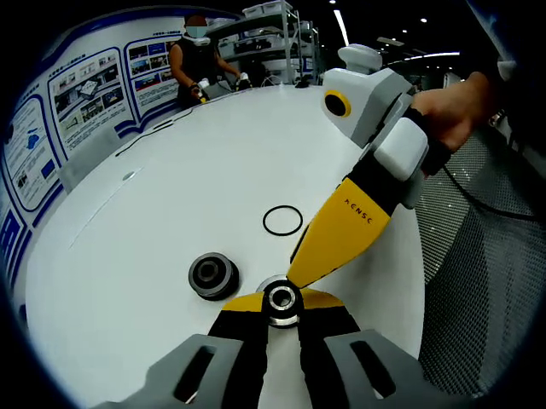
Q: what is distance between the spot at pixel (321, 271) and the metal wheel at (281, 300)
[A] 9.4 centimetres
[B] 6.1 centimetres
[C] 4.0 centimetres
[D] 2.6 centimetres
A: B
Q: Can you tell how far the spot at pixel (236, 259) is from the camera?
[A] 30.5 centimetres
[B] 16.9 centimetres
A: B
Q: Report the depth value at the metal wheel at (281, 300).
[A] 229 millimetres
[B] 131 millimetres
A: B
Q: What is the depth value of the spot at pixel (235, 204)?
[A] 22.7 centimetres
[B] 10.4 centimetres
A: A
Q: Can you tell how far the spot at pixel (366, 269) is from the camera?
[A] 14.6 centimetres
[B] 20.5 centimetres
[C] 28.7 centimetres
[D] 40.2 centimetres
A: A
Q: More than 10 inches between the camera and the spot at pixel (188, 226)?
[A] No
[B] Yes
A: A
